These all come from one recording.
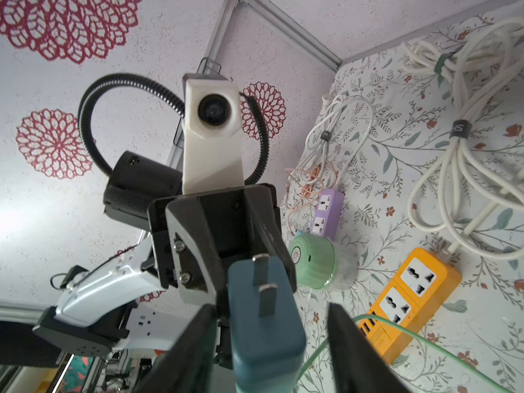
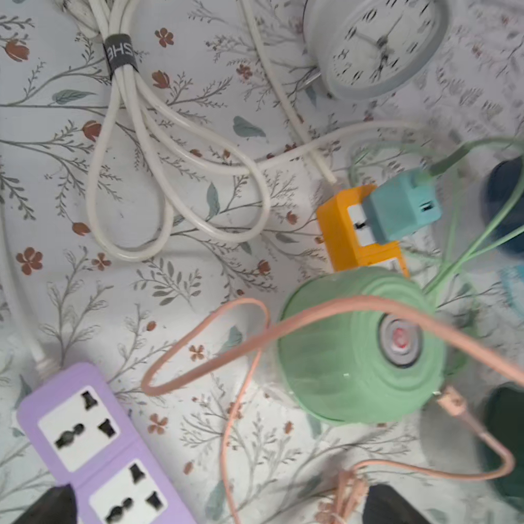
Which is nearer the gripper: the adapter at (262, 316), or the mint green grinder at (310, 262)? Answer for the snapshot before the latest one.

the adapter

